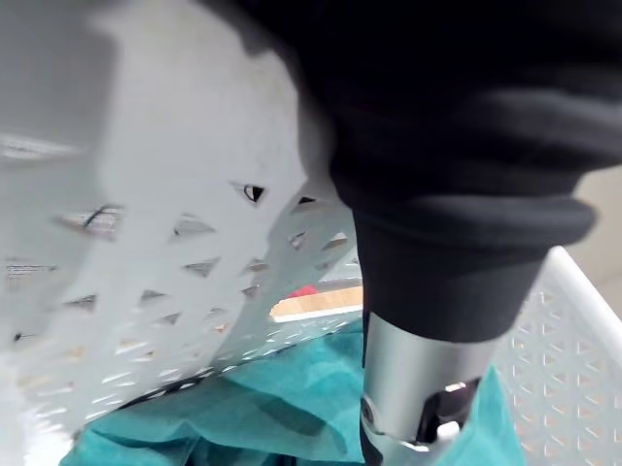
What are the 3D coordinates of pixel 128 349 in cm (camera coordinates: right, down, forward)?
(-5.1, 2.9, 7.9)

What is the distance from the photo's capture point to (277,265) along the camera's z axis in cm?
7.9

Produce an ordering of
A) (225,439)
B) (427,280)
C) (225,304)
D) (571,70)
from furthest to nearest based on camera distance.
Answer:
(225,439) > (225,304) > (427,280) > (571,70)

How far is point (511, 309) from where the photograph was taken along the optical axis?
0.197 ft

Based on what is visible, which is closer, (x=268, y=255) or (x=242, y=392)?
(x=268, y=255)

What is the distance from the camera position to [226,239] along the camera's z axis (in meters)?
0.06

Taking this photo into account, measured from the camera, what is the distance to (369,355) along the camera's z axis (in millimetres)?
82

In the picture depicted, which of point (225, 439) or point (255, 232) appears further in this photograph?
point (225, 439)

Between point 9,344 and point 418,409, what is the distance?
9.2 cm

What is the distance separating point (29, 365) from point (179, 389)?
75 millimetres

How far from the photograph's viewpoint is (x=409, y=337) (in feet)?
0.21

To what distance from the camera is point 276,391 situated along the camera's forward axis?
0.14 metres

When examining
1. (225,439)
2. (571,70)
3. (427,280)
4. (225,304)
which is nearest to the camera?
(571,70)

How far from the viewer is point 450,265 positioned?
5.9 cm

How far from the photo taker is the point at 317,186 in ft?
0.21

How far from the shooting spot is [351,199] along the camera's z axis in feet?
0.20

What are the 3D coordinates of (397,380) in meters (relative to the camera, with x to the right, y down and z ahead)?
(0.019, 0.034, 0.072)

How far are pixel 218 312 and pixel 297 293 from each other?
0.03 m

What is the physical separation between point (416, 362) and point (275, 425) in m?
0.09

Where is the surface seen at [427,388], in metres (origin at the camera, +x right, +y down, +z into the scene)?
(0.025, 0.034, 0.068)

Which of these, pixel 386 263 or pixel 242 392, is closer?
pixel 386 263

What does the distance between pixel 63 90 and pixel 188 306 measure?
58 millimetres
